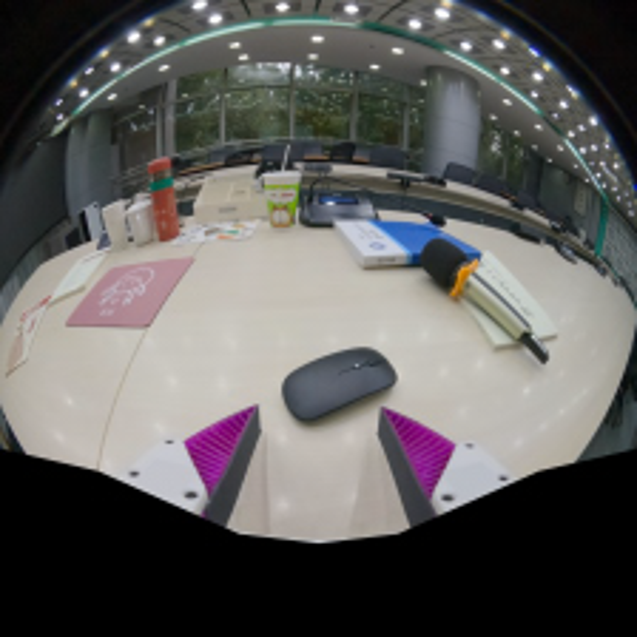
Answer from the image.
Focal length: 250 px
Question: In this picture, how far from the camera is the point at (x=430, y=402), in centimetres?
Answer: Around 22.2 cm.

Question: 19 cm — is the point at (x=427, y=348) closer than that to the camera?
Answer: No.

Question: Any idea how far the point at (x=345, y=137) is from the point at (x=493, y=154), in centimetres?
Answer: Around 379.7 cm.

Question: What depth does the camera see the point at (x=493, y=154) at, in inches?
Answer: Around 152.8 in.

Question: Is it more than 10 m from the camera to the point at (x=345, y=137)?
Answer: No.

